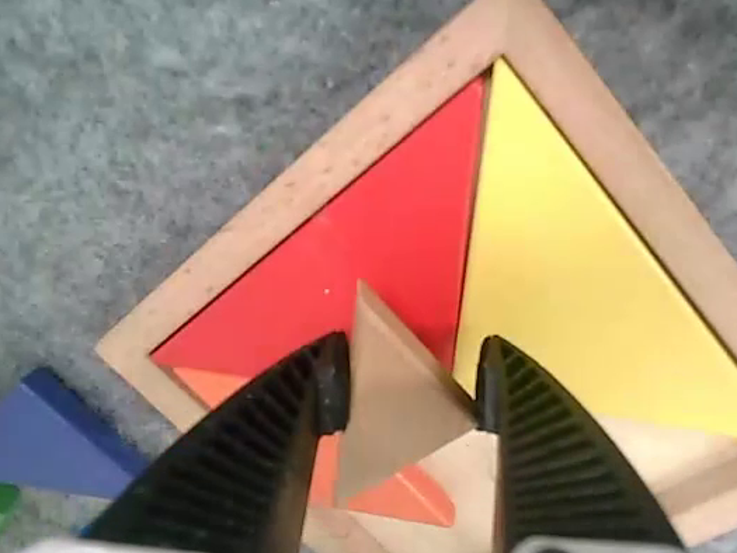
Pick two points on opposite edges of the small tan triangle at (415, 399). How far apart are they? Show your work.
Real size ≈ 2.2 cm
Edge pixels: (352, 393), (471, 406)
Size in the image = √((471 − 352)² + (406 − 393)²) = 120 px
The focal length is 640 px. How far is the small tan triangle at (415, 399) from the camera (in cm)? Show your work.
Depth = focal length × real size ÷ size in the image = 640 × 2.2 ÷ 120 = 11.7 cm
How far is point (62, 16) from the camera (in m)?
0.123
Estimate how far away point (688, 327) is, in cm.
13.4
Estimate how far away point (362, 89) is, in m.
0.123
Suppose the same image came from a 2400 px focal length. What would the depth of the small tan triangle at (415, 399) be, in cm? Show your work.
Depth = focal length × real size ÷ size in the image = 2400 × 2.2 ÷ 120 = 44.0 cm
